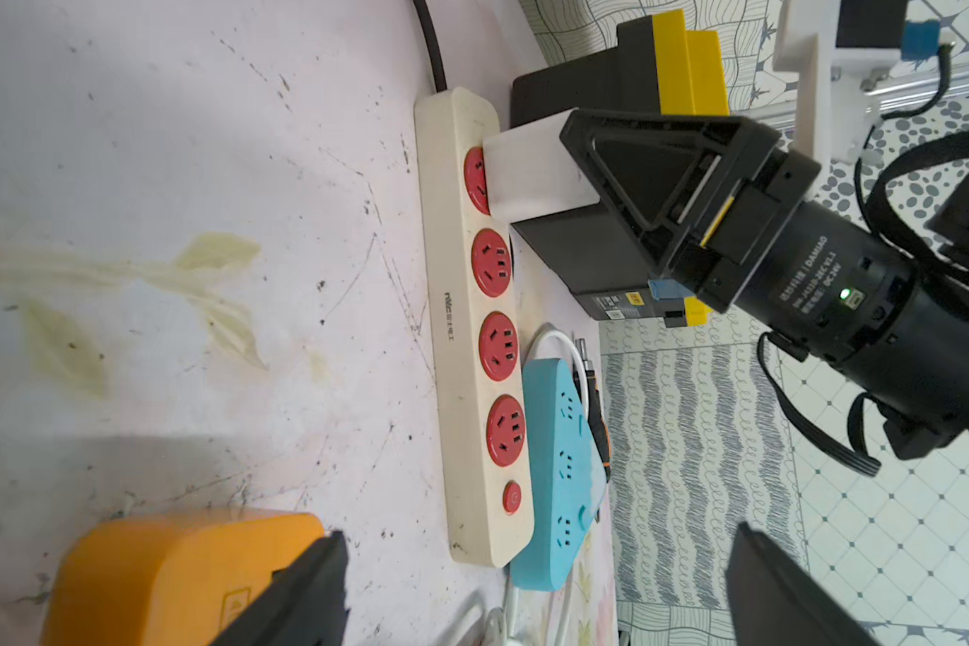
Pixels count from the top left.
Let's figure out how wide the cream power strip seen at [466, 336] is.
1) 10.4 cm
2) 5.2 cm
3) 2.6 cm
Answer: 2
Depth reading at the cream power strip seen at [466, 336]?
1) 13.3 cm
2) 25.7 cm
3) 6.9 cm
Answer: 2
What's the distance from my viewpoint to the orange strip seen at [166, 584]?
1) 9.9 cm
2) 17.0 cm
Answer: 1
